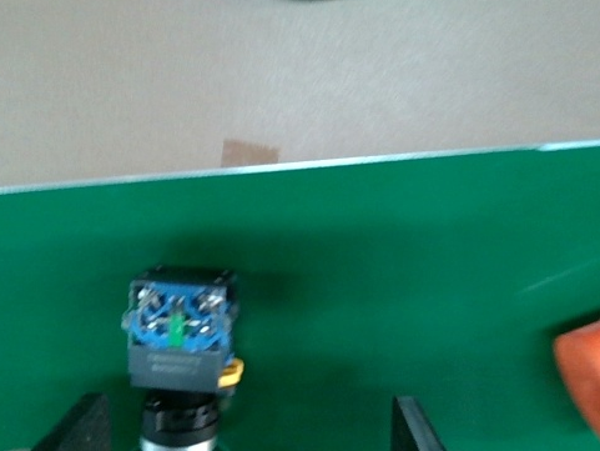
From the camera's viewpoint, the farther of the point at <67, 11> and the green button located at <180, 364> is the point at <67, 11>.
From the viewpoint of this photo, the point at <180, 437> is 173 mm away.
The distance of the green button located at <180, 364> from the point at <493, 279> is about 120 mm.
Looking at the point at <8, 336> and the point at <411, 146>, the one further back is the point at <411, 146>.
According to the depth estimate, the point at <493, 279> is 184 mm from the camera.
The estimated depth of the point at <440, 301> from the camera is 185 mm.
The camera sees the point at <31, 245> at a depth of 185 mm.
